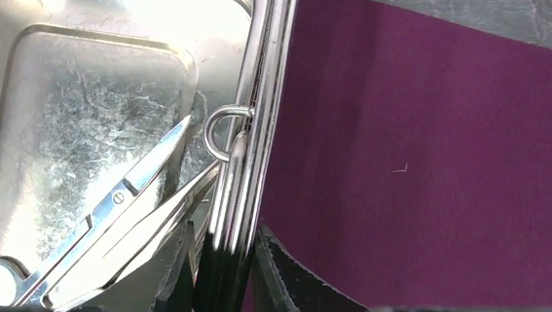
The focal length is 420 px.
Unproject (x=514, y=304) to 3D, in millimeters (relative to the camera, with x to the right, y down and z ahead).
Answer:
(95, 60, 176)

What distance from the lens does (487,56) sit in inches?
7.25

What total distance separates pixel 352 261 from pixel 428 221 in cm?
3.5

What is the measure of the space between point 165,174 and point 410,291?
0.380 ft

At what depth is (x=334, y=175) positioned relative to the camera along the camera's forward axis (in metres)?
0.184

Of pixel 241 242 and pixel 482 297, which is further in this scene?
pixel 482 297

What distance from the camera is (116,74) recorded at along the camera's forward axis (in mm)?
191

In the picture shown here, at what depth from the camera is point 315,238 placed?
182 millimetres

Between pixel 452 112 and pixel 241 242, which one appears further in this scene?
pixel 452 112

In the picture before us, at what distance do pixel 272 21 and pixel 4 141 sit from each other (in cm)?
15.2

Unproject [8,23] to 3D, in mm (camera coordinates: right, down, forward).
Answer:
(-132, -66, 197)

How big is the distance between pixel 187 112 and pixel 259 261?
9.8 cm

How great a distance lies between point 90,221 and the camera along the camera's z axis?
0.617ft

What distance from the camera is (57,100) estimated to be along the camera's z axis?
0.193 metres

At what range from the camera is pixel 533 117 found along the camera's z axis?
181 millimetres

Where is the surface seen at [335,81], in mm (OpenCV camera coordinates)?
(25, -32, 187)

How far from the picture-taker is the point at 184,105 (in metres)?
0.187

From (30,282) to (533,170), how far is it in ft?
0.754

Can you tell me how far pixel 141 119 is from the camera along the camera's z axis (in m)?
0.188

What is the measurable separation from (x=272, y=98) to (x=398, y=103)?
0.264ft
